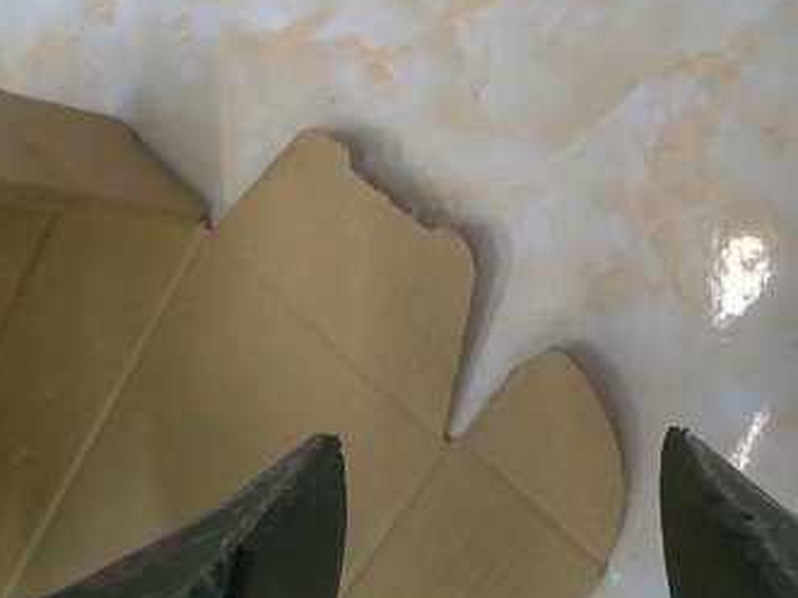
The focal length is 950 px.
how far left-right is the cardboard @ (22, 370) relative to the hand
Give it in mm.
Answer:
153 left
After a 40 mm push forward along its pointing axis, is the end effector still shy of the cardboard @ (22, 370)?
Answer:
yes
